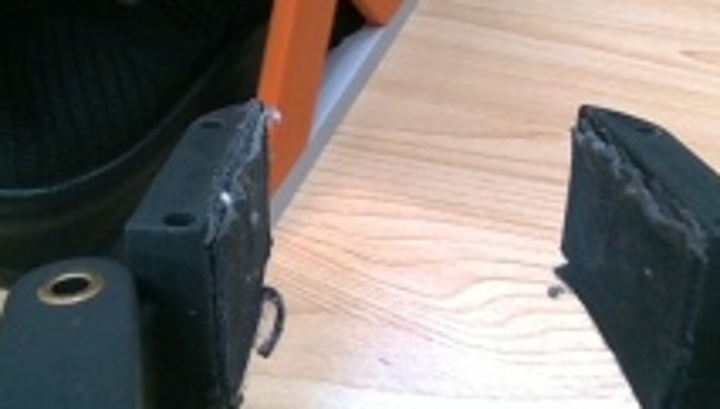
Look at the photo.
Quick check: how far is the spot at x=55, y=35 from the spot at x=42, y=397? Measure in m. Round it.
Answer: 0.16
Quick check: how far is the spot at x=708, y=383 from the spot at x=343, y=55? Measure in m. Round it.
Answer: 0.23
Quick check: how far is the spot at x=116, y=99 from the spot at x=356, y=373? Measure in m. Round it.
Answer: 0.10
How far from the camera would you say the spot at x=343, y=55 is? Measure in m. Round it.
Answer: 0.29
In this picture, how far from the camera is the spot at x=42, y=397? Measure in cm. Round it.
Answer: 6
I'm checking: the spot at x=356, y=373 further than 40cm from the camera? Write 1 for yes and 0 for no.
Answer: 0
